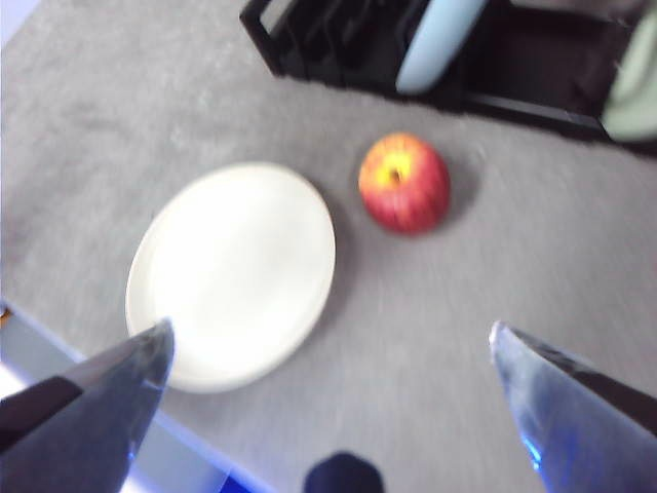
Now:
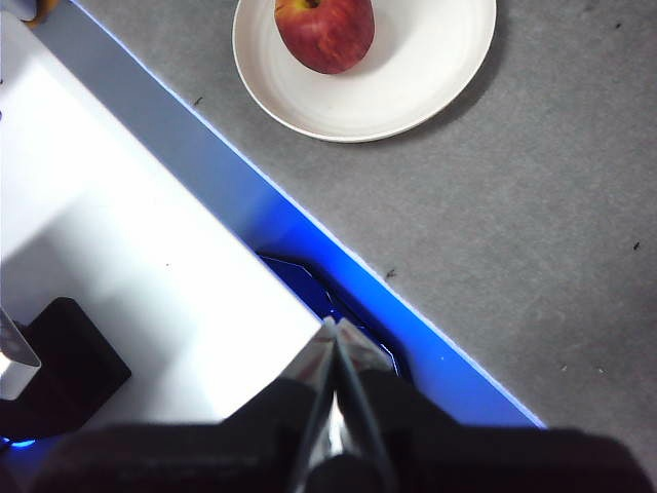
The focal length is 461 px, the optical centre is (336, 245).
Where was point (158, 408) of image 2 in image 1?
out of view
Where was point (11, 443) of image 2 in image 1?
out of view
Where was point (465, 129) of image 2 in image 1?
[342, 340]
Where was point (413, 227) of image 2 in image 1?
[315, 452]
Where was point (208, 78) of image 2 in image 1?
[119, 346]
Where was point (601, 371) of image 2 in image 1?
out of view
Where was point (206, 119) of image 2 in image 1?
hidden
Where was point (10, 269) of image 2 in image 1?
out of view
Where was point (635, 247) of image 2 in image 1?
hidden
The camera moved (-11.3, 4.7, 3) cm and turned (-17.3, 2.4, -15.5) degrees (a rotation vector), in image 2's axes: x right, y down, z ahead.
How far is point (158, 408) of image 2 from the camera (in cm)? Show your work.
In image 1: out of view, so can't triangulate
Estimated depth ≈ 34.2 cm
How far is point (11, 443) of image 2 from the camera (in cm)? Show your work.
In image 1: out of view, so can't triangulate
Estimated depth ≈ 35.1 cm
